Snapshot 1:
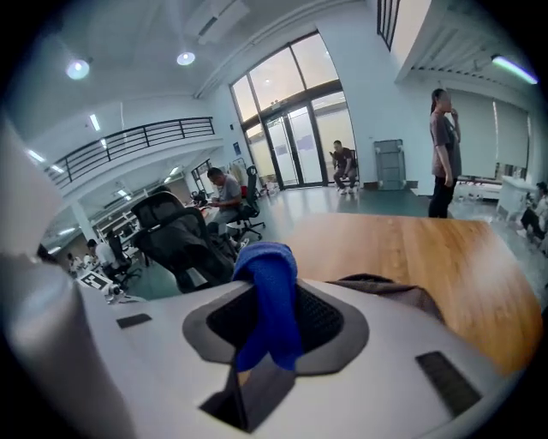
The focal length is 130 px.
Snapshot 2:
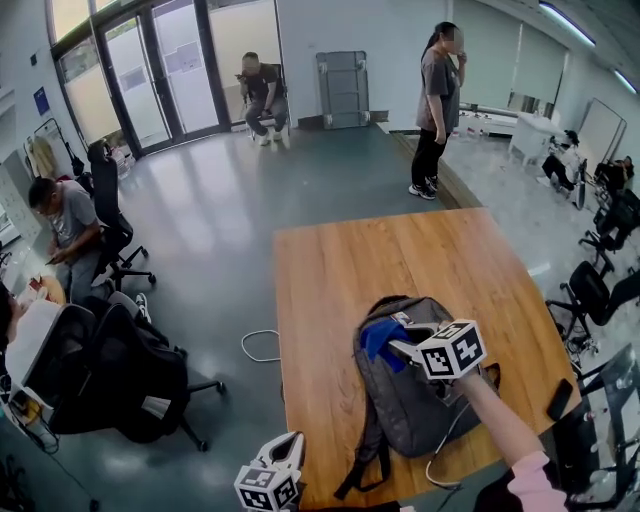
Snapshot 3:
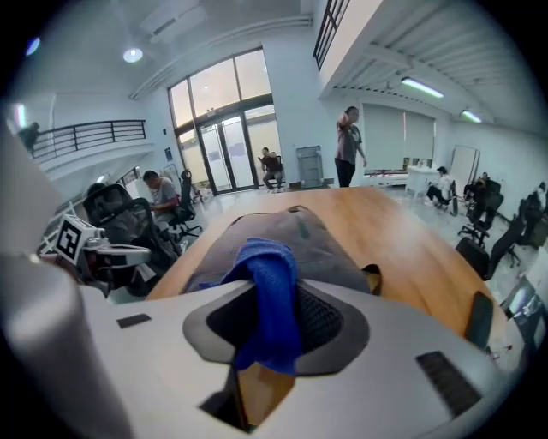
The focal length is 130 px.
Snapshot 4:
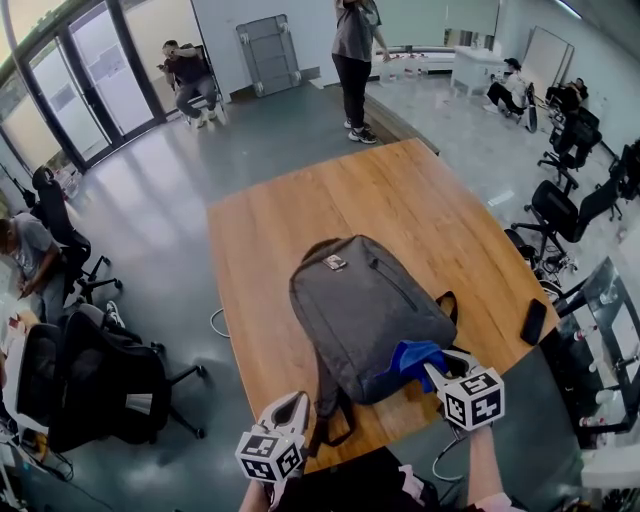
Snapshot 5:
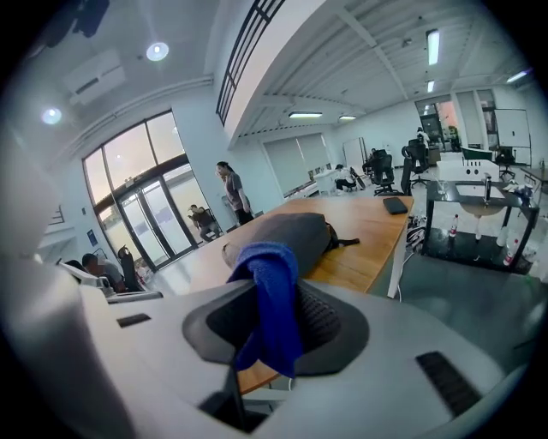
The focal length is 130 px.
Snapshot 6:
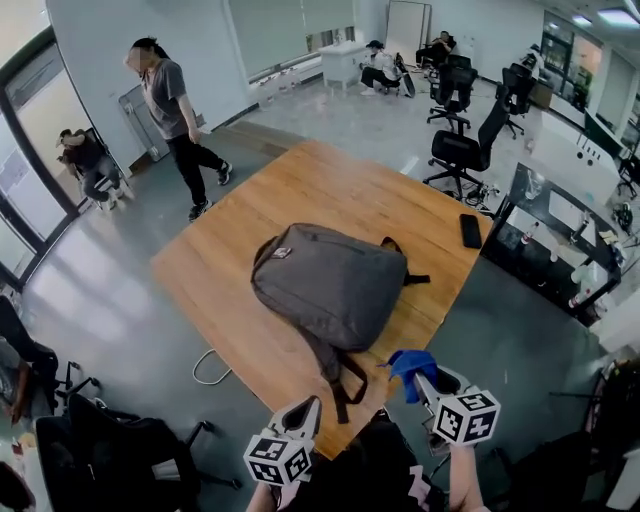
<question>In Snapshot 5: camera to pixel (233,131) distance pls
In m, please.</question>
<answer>roughly 2.7 meters</answer>
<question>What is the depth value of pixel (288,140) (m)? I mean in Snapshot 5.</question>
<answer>roughly 4.7 meters</answer>
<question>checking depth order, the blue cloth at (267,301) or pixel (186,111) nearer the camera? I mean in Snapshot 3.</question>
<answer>the blue cloth at (267,301)</answer>
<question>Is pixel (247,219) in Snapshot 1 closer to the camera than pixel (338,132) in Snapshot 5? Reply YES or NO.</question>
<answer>YES</answer>
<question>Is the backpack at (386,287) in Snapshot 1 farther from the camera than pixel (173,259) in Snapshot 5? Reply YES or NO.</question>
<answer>NO</answer>
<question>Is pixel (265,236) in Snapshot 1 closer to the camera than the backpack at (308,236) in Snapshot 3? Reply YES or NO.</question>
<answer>NO</answer>
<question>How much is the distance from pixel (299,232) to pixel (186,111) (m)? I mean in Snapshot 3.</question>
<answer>roughly 5.7 meters</answer>
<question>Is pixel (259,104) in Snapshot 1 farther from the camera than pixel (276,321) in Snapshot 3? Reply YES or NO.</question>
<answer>YES</answer>
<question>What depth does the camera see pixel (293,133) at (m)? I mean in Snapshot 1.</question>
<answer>roughly 3.6 meters</answer>
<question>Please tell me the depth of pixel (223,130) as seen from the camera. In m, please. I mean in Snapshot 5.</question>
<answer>roughly 3.2 meters</answer>
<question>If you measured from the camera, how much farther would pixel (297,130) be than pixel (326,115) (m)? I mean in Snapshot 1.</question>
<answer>roughly 0.6 meters</answer>
